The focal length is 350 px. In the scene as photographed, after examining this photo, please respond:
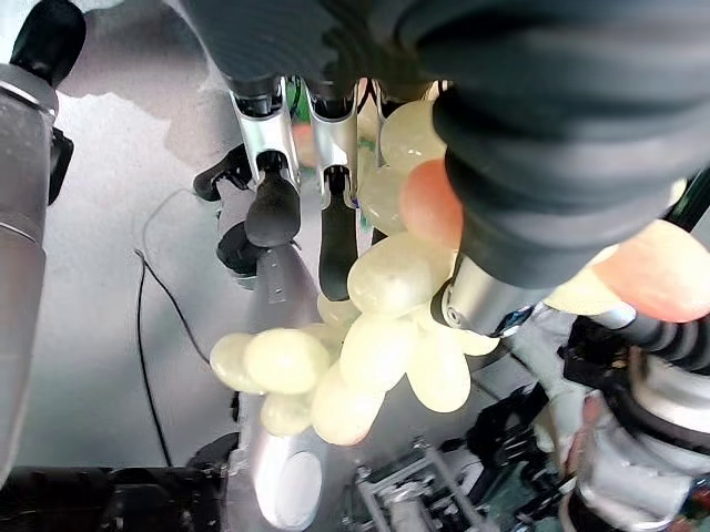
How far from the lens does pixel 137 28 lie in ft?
1.905

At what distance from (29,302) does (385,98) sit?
0.771 ft

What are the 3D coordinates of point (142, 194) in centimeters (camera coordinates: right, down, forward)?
(-47.2, -19.7, 73.8)

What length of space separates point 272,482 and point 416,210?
30.7cm

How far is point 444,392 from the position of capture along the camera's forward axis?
129 mm

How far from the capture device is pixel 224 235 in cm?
51.7

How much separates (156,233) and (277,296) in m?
0.541

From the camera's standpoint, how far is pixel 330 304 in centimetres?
14.3

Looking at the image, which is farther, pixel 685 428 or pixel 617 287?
pixel 685 428

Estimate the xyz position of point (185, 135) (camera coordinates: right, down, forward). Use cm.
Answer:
(-36.6, -31.1, 71.2)

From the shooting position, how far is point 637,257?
0.271 ft

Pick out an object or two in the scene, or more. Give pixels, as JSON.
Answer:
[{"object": "grapes", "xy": [377, 334]}]

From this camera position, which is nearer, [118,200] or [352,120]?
[352,120]

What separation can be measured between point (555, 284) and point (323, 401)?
87mm

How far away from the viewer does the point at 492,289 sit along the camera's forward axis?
0.079m

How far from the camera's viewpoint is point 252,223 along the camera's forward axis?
0.132 metres

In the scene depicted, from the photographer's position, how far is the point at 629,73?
0.041 meters

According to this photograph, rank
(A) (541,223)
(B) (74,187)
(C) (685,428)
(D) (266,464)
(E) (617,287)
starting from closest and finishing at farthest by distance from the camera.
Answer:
(A) (541,223) < (E) (617,287) < (C) (685,428) < (D) (266,464) < (B) (74,187)
